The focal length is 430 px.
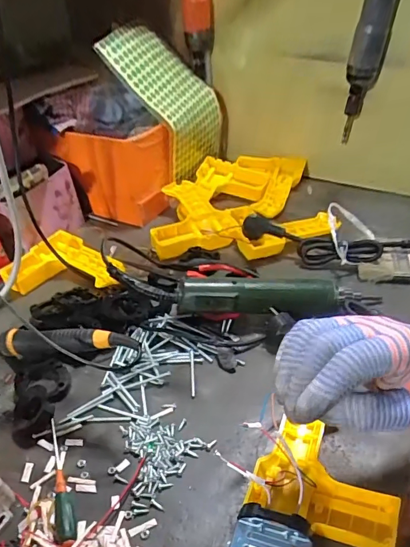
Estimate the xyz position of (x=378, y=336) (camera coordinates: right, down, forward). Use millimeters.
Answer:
(103, 42, 257)

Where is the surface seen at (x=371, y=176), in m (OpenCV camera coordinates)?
(0.308, -0.150, 0.904)

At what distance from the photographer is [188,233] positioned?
0.68 m

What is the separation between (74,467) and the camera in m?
0.37

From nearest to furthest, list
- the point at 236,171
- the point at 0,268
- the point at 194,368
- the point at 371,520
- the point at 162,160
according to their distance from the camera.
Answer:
the point at 371,520 < the point at 194,368 < the point at 0,268 < the point at 162,160 < the point at 236,171

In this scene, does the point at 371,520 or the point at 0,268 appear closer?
the point at 371,520

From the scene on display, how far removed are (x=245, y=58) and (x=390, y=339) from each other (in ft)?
2.24

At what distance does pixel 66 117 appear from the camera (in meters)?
0.74

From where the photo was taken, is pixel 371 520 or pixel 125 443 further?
pixel 125 443

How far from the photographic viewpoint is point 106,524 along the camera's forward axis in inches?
12.58

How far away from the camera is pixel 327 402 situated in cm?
23.6

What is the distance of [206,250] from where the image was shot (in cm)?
65.8

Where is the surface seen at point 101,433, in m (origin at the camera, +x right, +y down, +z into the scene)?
(-0.105, 0.164, 0.403)

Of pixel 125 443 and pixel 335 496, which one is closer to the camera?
pixel 335 496

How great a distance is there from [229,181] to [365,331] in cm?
57.7

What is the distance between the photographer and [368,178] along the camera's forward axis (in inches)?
35.56

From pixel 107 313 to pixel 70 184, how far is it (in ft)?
0.88

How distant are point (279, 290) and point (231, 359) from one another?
0.325 feet

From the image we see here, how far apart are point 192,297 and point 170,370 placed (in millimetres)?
84

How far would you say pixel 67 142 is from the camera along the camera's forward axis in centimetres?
74.3

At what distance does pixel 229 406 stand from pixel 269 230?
296mm

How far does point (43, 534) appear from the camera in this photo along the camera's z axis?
0.31 m

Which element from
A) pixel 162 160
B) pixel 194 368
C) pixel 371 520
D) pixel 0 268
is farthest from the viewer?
pixel 162 160
